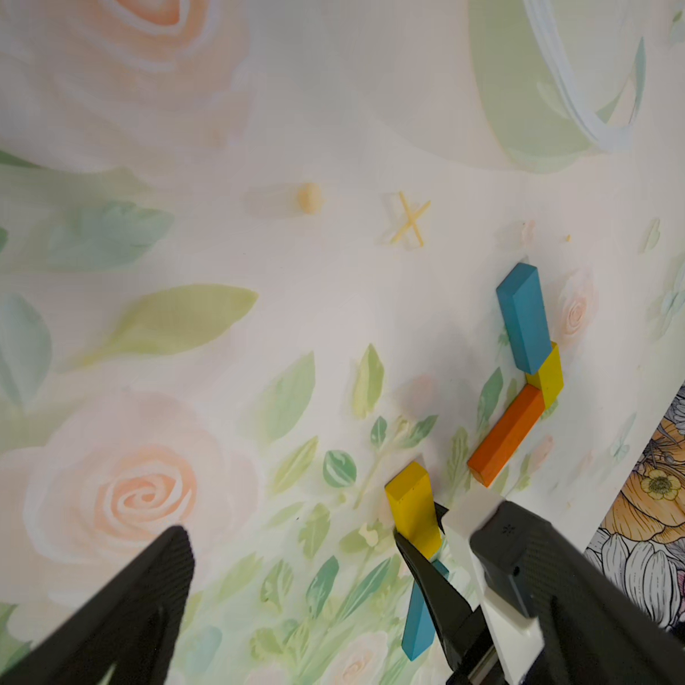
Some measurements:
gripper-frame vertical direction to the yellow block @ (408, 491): down
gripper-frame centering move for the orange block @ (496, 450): 10.8 cm to the right, 13.6 cm down
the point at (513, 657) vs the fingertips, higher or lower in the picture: lower
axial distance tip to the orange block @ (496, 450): 17.8 cm
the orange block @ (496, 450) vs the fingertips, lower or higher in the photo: higher
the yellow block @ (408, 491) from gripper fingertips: 17.7 cm
